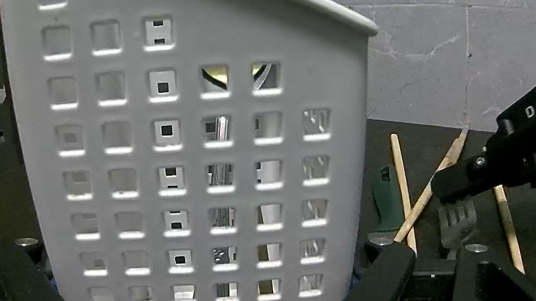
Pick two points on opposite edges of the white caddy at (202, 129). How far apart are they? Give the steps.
True span ≈ 7.5 cm
Endpoints: (16, 112), (365, 145)
Span in the image = √((365 − 16)² + (145 − 112)²) = 351 px
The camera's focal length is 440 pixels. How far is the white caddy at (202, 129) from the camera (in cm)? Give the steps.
Depth = focal length × true span / span in the image = 440 × 7.5 / 351 = 9.4 cm
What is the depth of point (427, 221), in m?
0.268
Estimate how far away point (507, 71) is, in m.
0.406
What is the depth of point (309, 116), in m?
0.088
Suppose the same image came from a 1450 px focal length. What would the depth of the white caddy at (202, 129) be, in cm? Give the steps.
Depth = focal length × true span / span in the image = 1450 × 7.5 / 351 = 31.0 cm
